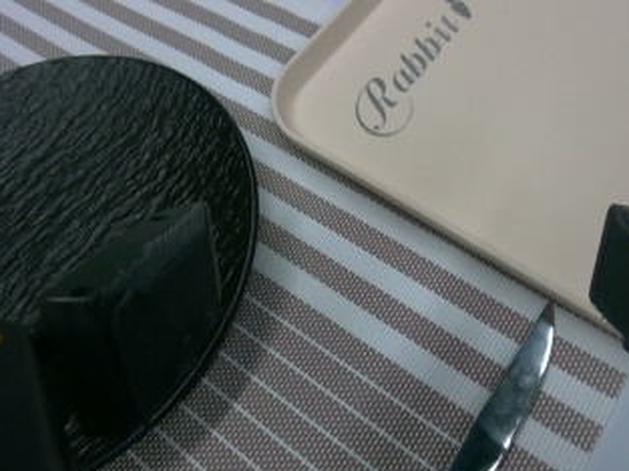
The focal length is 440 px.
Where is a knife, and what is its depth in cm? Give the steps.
Location: (507, 403)
Edges: (495, 392), (528, 411)
Span in pixels = √((528 − 495)² + (411 − 392)²) = 38 px
Actual span ≈ 1.4 cm
Distance = focal length × actual span / span in pixels = 440 × 1.4 / 38 = 16.2 cm
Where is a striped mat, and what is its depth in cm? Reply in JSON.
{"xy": [372, 333], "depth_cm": 18.5}
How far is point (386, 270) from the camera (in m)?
0.195
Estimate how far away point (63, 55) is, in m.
0.265
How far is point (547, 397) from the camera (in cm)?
17.0
